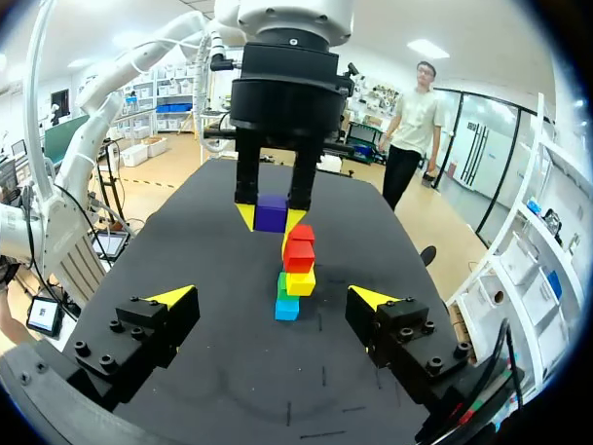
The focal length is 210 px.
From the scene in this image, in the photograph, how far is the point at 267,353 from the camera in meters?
0.233

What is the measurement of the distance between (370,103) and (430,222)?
3.059m

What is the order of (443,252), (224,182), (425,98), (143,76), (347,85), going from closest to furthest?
1. (224,182)
2. (425,98)
3. (443,252)
4. (347,85)
5. (143,76)

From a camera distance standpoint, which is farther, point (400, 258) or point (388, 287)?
point (400, 258)

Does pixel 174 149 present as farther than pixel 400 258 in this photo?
Yes

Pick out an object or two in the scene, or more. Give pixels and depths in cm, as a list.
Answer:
- purple cube (271,212): 20.6 cm
- red cube (299,248): 24.5 cm

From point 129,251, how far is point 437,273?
2116 mm

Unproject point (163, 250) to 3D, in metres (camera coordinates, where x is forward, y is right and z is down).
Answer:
(0.333, -0.254, 0.056)

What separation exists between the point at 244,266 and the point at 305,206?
0.204 m

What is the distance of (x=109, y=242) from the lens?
705 mm

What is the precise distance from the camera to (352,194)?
2.275 feet

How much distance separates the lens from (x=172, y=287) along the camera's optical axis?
27.7cm

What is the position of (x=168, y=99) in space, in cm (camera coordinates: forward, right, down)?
(314.4, -263.4, -259.6)

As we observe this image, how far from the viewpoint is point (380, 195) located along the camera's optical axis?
0.744 m

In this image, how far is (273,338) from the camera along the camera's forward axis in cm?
25.5

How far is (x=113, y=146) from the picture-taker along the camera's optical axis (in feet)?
7.128

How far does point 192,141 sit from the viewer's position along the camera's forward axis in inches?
129.09

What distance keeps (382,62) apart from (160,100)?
16.299ft
